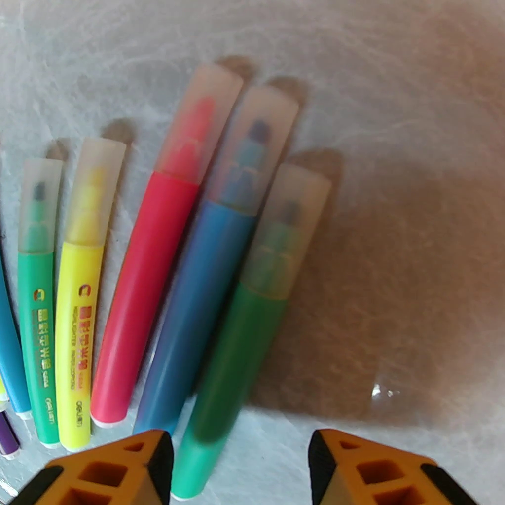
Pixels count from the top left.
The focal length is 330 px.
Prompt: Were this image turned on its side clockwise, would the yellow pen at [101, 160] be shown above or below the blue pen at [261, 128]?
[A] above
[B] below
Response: [A] above

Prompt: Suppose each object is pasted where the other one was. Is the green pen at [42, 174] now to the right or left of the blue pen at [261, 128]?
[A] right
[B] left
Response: [A] right

